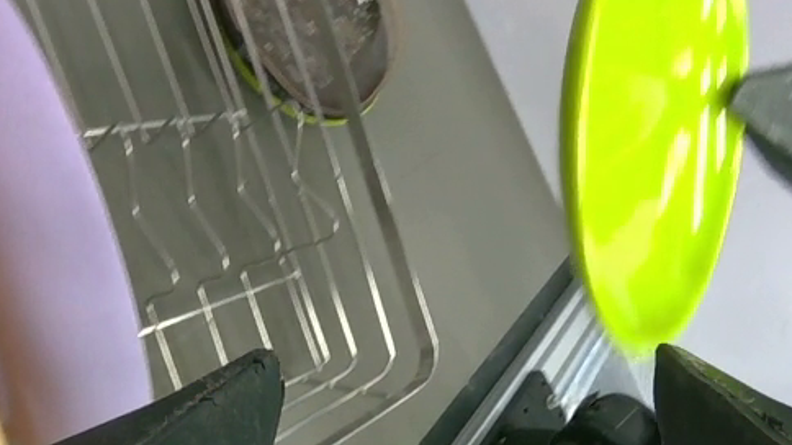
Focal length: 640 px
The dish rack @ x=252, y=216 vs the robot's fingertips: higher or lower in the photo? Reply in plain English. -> In the photo, the dish rack @ x=252, y=216 appears higher than the robot's fingertips.
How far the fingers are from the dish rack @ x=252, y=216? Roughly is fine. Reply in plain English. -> 32 cm from the fingertips.
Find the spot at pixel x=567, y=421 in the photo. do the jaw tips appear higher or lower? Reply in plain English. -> In the photo, the jaw tips appear higher than the spot at pixel x=567, y=421.
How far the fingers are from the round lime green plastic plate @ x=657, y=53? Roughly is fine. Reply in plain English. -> 13 cm from the fingertips.
